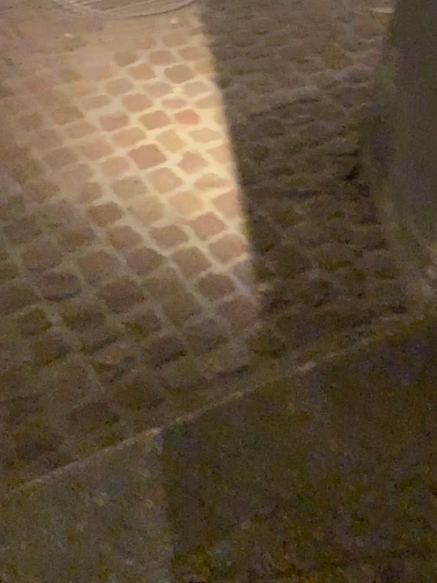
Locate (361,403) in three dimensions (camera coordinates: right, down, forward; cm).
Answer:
(30, 23, 191)

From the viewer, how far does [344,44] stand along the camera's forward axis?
3.06 m

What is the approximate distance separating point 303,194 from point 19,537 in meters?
1.26

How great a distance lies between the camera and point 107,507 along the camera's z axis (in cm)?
176

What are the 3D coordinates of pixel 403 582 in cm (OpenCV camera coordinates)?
(33, 52, 166)

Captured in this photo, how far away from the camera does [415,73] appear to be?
2.16m

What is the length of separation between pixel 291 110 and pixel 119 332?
3.36ft

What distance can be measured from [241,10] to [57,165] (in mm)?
1060

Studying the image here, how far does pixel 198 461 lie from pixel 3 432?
1.56 ft

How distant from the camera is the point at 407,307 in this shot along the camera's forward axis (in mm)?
2235

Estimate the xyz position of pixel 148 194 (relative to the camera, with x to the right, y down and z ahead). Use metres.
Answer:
(-0.20, -0.28, 2.52)

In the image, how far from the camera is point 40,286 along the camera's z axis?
228 cm

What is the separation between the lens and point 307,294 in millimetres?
2269

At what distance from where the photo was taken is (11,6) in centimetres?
318

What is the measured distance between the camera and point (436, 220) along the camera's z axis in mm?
2121

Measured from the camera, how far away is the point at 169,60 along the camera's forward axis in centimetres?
297
